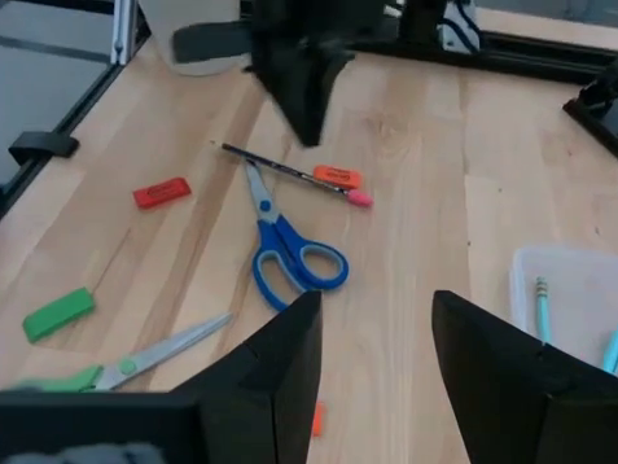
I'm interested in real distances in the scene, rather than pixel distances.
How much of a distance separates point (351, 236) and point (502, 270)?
0.138 metres

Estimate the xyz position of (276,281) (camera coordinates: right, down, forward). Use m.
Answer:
(-0.027, 0.042, 0.354)

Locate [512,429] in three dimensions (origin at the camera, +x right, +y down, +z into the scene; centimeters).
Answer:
(3.3, 3.2, 6.5)

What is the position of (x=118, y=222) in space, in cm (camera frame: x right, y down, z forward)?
(-17.1, -0.9, 38.8)

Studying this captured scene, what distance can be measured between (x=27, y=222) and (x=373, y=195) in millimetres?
317

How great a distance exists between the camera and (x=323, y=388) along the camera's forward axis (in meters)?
0.302

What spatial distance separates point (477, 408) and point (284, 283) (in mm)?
281

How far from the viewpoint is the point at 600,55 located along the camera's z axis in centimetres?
54.9

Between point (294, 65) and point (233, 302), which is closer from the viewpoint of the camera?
point (294, 65)

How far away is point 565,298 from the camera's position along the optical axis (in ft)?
1.133

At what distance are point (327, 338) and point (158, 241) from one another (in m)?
0.172

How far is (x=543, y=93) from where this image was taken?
52.7 centimetres

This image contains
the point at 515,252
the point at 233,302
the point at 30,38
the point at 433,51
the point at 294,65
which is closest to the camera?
the point at 294,65

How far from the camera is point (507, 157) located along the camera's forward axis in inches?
17.82

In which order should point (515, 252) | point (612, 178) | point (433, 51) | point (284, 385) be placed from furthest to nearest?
1. point (433, 51)
2. point (612, 178)
3. point (515, 252)
4. point (284, 385)

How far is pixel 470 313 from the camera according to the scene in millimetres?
87

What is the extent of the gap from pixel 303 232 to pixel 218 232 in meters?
0.077

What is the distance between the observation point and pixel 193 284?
351mm

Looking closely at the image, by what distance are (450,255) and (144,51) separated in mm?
463

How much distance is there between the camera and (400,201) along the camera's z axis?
0.411m

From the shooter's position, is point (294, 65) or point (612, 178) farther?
point (612, 178)

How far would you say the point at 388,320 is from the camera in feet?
1.096
